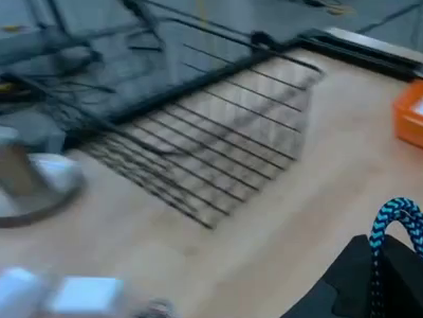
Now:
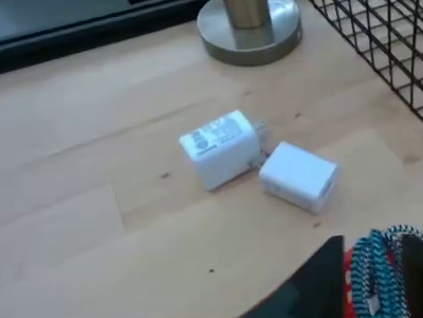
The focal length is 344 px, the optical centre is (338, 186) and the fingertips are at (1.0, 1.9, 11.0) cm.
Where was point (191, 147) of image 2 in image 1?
out of view
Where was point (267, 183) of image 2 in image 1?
[61, 316]
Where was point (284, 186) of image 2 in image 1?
[75, 311]
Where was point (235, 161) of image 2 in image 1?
[20, 310]
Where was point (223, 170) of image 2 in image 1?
out of view
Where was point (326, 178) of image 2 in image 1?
[110, 291]
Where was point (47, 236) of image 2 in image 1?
out of view
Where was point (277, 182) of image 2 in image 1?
[68, 312]
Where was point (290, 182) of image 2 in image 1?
[78, 307]
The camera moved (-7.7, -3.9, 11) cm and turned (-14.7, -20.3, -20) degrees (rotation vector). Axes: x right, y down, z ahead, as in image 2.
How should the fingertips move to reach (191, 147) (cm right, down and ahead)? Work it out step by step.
Same point in image 1: out of view, so can't triangulate
Estimated depth: about 22.1 cm
Right of the camera = (x - centre x) * depth / focal length = (191 - 338) * 22.1 / 344 = -9.4 cm
Down from the camera = (y - centre y) * depth / focal length = (147 - 186) * 22.1 / 344 = -2.5 cm
Offset = (right, down, depth) - fingertips = (-9.4, -2.5, 22.1) - (1.0, 1.9, 11.0) = (-10.4, -4.4, 11.1) cm
Is that point where the fingertips would close? no
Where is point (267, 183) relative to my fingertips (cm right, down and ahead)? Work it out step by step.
Same point in image 1: (61, 316)
Lens distortion: too large to triangulate
Estimated depth: about 23.7 cm
Right of the camera = (x - centre x) * depth / focal length = (267 - 338) * 23.7 / 344 = -4.9 cm
Down from the camera = (y - centre y) * depth / focal length = (183 - 186) * 23.7 / 344 = -0.2 cm
Offset = (right, down, depth) - fingertips = (-4.9, -0.2, 23.7) - (1.0, 1.9, 11.0) = (-5.9, -2.1, 12.7) cm
Is that point where the fingertips would close? no
